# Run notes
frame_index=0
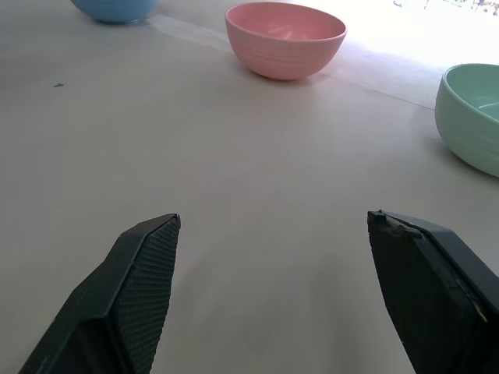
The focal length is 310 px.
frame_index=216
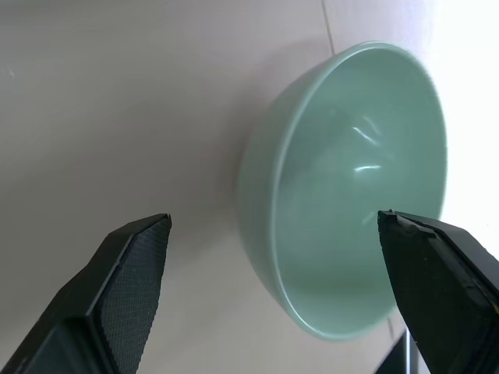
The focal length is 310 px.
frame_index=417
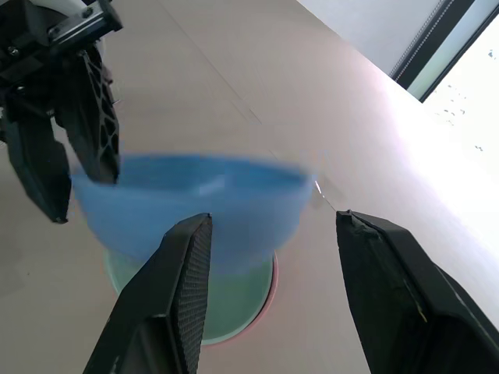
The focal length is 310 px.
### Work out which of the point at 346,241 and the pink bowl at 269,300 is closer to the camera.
the point at 346,241

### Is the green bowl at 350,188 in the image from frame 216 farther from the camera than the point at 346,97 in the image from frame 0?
no

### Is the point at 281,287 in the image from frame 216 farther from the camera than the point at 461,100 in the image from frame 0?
no

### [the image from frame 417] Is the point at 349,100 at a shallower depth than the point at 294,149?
no

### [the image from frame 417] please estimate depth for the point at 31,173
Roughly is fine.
14 cm

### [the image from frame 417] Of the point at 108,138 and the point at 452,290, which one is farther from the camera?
the point at 108,138

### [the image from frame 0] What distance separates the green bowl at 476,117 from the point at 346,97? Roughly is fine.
13 cm

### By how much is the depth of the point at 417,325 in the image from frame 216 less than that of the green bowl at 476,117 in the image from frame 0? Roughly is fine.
13 cm

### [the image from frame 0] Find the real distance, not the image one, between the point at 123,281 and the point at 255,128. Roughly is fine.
21 cm

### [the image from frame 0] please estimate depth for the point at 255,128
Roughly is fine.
26 cm

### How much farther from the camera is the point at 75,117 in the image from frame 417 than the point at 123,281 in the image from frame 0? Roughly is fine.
9 cm

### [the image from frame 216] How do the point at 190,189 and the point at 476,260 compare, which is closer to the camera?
the point at 476,260

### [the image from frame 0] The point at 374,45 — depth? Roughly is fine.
44 cm

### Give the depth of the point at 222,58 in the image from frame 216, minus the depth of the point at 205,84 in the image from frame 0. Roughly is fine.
-16 cm

